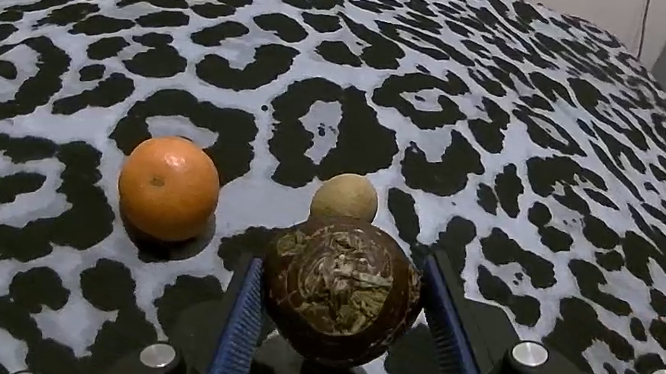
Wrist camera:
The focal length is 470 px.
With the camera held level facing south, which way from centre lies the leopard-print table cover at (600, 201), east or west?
west

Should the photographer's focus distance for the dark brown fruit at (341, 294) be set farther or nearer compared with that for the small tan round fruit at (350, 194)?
nearer

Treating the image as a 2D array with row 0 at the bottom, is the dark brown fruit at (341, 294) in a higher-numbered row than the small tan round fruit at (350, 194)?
no

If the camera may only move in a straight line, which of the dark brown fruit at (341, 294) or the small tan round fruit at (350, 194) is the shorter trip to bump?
the dark brown fruit

